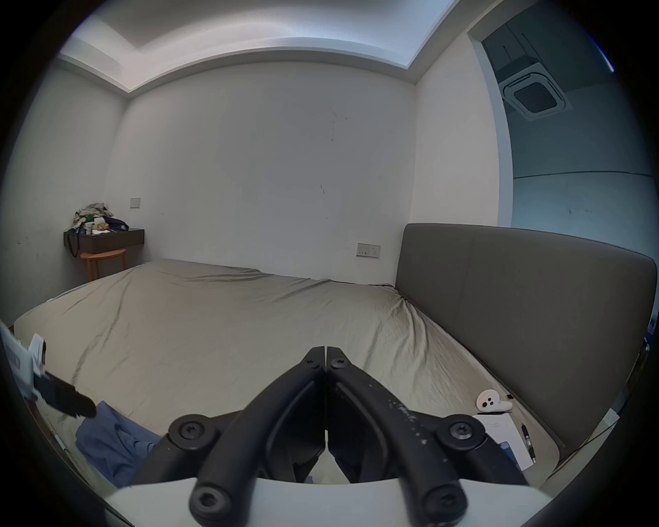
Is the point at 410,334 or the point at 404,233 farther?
the point at 404,233

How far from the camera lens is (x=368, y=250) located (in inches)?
56.16

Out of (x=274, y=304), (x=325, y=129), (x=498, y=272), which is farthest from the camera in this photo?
(x=325, y=129)

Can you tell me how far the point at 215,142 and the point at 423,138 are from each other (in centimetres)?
161.7

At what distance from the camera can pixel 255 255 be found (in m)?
1.379

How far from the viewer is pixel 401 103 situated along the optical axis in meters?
1.201

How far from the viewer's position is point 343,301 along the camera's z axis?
3.488ft

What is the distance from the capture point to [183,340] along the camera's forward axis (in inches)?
19.12

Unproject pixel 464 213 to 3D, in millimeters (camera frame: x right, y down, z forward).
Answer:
(670, -252, 799)

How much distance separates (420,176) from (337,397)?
1513mm

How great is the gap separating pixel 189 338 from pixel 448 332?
1.034m

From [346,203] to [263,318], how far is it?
97.6 centimetres

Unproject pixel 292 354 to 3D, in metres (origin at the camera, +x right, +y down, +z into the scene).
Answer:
(-0.117, 0.281, 0.560)

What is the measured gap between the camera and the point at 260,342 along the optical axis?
0.589 metres

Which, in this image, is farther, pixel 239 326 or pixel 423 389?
pixel 239 326

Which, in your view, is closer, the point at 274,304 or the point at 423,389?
the point at 423,389

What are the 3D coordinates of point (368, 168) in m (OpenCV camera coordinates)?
(0.285, -0.707, 1.308)

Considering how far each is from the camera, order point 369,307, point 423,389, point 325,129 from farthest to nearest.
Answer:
point 325,129 → point 369,307 → point 423,389

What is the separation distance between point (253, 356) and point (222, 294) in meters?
0.509

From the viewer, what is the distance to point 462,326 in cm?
65.7

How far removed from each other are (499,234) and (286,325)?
0.880 m

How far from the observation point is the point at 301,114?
1189 mm

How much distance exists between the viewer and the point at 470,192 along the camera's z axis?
2.448 feet
